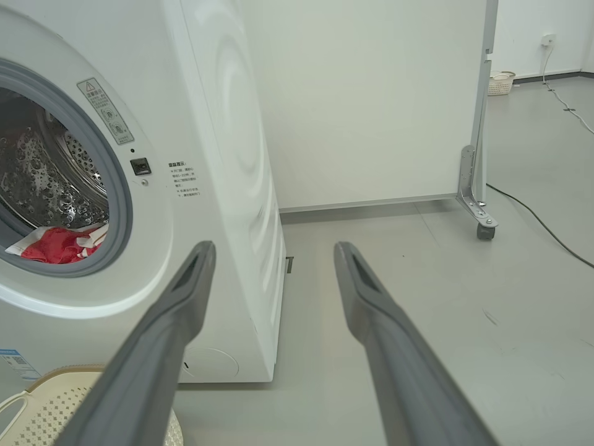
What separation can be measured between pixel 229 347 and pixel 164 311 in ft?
1.576

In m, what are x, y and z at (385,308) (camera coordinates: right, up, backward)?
(0.025, -0.024, -0.088)

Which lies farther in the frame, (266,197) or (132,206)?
(266,197)

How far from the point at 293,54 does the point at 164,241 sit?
0.625m

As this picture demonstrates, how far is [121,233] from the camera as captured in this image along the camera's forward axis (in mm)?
414

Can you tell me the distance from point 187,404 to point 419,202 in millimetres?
986

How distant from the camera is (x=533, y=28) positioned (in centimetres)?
237.8

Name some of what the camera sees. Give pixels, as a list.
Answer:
- machine (275, 246)

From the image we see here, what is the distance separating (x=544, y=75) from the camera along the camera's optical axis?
2526 millimetres

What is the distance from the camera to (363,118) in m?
0.895

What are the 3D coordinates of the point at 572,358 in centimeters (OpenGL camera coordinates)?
(50.6, -24.9, -58.1)

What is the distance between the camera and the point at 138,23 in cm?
28.6

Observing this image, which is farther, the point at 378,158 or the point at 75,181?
the point at 378,158

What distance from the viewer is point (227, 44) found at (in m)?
0.503

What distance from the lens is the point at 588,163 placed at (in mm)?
1268

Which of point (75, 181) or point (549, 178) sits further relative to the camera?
point (549, 178)

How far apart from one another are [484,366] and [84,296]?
0.731 meters

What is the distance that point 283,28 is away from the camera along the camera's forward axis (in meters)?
0.780
